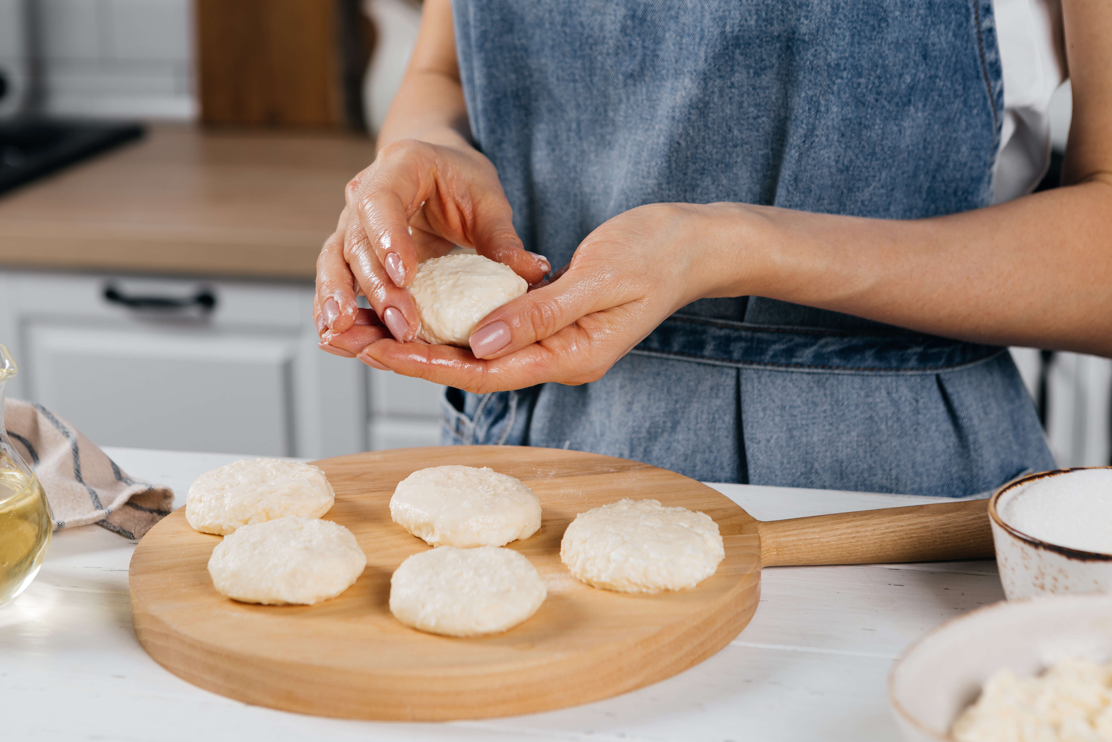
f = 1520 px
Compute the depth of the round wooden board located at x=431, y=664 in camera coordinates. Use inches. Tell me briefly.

26.3 inches.

